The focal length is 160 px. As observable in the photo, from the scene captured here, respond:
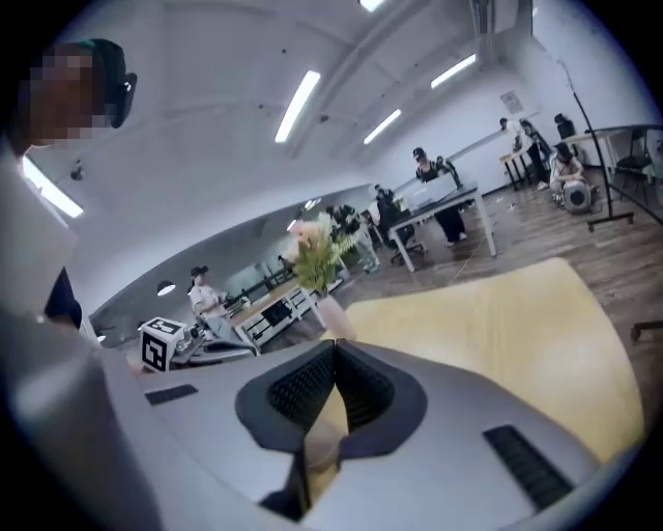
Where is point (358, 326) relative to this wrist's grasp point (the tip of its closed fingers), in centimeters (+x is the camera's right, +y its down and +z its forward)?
(7.2, 12.3, 31.4)

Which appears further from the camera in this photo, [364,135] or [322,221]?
[364,135]

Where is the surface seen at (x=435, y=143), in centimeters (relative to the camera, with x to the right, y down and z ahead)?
(288.1, -346.0, 341.7)

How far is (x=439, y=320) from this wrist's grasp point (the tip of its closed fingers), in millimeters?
273

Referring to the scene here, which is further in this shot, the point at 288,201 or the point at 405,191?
the point at 405,191

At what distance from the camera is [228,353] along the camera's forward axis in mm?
202

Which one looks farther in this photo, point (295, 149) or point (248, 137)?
point (295, 149)

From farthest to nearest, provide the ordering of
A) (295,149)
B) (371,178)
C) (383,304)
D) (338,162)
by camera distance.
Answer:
(371,178)
(338,162)
(295,149)
(383,304)

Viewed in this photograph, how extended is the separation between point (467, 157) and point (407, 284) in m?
4.361

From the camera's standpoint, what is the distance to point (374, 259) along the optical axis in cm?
357.5

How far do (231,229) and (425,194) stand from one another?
325.9 centimetres

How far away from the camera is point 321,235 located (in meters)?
0.352

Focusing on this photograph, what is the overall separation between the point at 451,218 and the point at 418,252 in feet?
2.985

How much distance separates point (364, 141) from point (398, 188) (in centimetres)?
210.6

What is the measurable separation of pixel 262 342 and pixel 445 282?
331.5 cm

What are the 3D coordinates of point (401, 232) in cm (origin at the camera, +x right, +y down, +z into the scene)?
(109.3, -51.0, 247.5)

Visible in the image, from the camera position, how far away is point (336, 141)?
12.887 ft

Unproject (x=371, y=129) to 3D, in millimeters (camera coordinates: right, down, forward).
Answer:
(1015, -3829, 3614)

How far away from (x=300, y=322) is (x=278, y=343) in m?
0.625

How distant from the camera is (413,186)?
450.7 centimetres

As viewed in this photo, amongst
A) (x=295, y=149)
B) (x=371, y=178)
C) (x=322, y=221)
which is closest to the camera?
(x=322, y=221)

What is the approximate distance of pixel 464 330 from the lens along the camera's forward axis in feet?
0.688

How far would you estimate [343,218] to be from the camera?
3.313 m

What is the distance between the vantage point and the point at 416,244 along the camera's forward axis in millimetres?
2782

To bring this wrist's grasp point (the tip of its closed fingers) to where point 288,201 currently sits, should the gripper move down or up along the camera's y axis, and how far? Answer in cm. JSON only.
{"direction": "up", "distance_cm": 145.9}

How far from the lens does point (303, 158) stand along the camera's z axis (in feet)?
12.412

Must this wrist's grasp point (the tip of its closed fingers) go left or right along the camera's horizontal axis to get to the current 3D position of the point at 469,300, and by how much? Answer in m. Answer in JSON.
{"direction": "right", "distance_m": 0.278}
